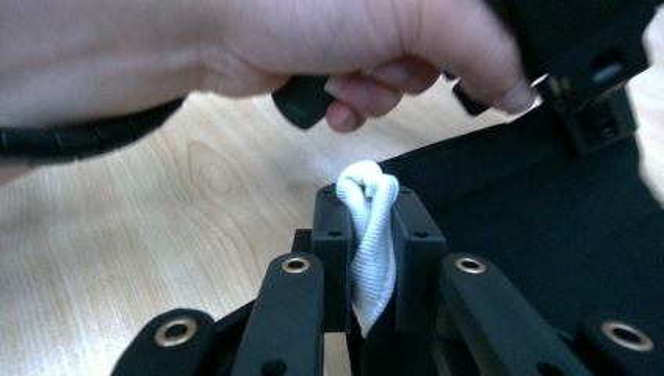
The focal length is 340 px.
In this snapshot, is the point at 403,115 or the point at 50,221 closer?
the point at 50,221

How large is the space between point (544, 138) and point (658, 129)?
0.449 feet

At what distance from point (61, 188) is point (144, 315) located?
0.296ft

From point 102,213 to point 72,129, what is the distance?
0.108 m

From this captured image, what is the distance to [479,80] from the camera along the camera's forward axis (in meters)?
0.082

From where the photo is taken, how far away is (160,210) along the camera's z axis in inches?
6.63

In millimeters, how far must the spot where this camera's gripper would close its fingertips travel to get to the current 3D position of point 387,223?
11

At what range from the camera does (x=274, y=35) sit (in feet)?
0.234

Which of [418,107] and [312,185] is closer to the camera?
[312,185]

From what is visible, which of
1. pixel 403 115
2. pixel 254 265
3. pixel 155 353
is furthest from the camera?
pixel 403 115

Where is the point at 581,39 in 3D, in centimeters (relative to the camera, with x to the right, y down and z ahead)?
(5.2, -3.0, 6.9)

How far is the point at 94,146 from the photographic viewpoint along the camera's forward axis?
7.8 cm

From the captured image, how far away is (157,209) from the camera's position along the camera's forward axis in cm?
16.9

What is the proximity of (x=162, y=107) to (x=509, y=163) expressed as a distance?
15.8 centimetres

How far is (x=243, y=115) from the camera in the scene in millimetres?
217

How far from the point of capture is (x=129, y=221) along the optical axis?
0.164m

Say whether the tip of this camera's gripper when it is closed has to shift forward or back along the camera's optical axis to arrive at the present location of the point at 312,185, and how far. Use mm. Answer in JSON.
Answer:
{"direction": "forward", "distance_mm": 71}

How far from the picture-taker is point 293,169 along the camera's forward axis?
19.0cm

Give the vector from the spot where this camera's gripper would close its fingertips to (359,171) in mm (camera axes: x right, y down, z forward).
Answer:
(2, -13, 19)

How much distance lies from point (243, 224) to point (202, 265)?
2.6 centimetres

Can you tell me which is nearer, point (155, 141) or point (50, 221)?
point (50, 221)

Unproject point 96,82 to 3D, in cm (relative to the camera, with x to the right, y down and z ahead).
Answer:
(-5.1, -2.3, 7.3)

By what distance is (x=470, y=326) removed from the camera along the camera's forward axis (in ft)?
0.223

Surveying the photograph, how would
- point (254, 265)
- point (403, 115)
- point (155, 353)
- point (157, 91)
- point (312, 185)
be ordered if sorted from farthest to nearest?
1. point (403, 115)
2. point (312, 185)
3. point (254, 265)
4. point (157, 91)
5. point (155, 353)

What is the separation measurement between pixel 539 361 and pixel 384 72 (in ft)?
0.235

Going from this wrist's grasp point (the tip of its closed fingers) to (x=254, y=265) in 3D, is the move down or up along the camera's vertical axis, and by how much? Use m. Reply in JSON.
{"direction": "down", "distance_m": 0.028}

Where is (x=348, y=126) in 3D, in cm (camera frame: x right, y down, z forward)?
(0.6, -2.1, 11.4)
